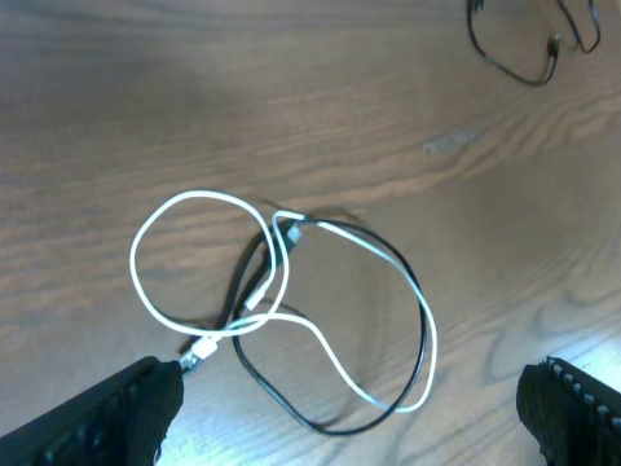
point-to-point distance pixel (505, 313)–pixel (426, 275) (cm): 11.7
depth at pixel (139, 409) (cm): 8.8
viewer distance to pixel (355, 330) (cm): 38.9
